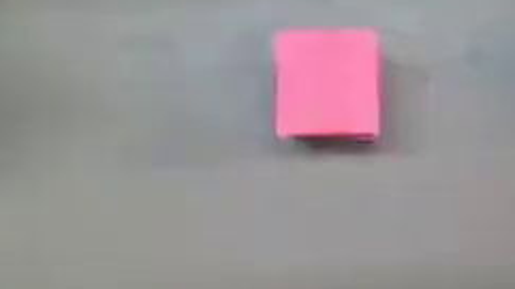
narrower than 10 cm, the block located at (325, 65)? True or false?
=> true
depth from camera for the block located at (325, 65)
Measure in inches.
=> about 18.9 in
